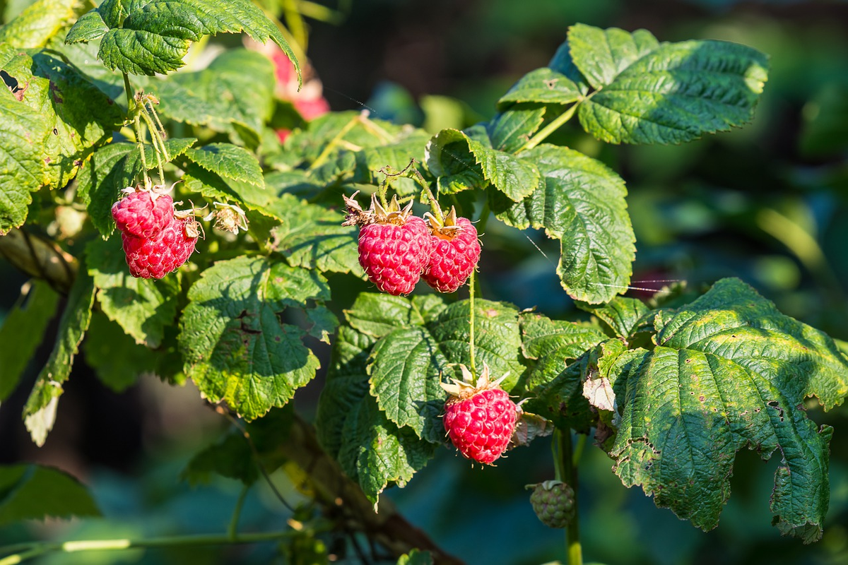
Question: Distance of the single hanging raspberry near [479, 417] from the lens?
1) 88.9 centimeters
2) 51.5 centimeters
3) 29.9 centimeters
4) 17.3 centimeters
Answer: 3

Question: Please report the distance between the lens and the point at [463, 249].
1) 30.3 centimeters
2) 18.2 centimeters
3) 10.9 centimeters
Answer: 1

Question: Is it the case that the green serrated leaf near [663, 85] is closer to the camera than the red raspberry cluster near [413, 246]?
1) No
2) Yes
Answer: 1

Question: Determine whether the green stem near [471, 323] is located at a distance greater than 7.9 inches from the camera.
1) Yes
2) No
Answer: 1

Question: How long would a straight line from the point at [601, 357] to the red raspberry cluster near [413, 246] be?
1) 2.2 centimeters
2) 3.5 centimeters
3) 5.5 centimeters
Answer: 3

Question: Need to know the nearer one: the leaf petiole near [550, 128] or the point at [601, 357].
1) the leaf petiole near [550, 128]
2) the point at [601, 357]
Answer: 2

